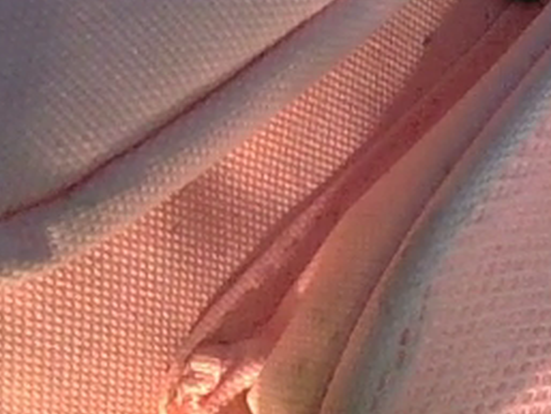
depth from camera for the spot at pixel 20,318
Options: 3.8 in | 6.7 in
3.8 in
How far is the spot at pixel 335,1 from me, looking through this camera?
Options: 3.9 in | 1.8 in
3.9 in
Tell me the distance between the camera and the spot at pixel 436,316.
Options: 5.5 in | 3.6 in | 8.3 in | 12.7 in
3.6 in
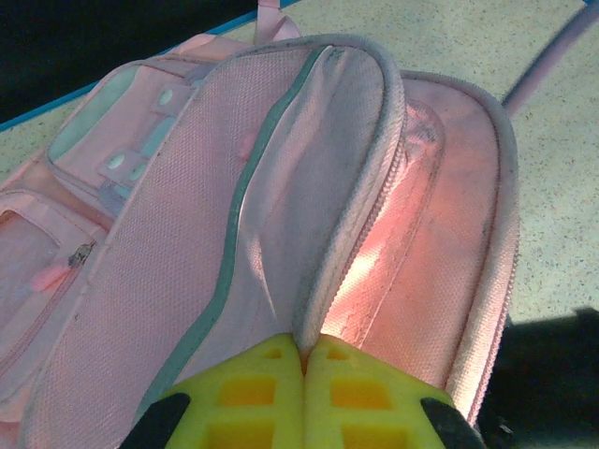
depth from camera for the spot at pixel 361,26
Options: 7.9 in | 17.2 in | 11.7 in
17.2 in
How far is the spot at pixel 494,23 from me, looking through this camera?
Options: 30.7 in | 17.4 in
17.4 in
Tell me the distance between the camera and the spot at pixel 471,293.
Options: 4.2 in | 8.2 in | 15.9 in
4.2 in
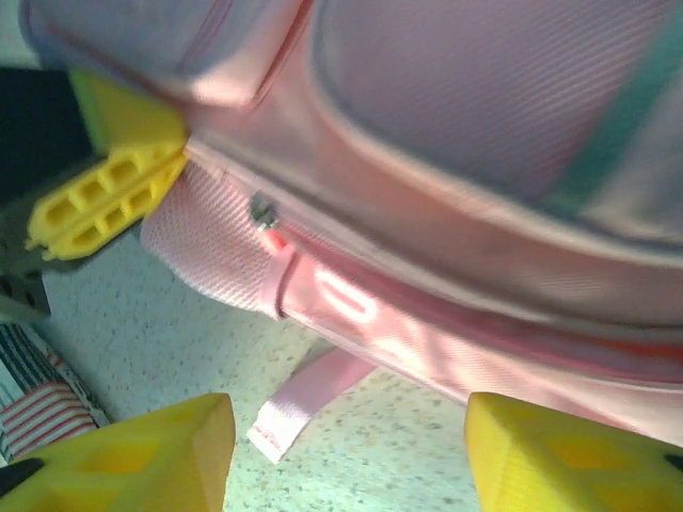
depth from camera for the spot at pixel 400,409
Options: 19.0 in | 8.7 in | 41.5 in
8.7 in
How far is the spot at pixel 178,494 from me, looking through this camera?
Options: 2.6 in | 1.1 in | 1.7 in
2.6 in
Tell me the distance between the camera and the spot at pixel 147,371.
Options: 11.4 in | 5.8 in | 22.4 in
11.4 in
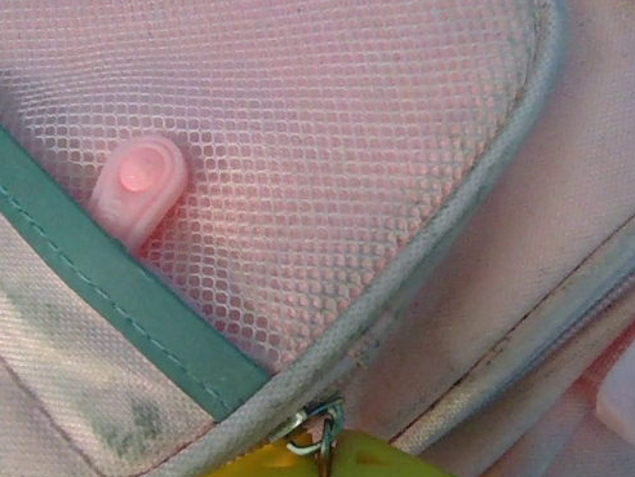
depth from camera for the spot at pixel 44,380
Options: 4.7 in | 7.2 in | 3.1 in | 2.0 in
3.1 in
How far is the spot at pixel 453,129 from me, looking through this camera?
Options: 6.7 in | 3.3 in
3.3 in
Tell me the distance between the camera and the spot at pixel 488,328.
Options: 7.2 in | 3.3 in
3.3 in
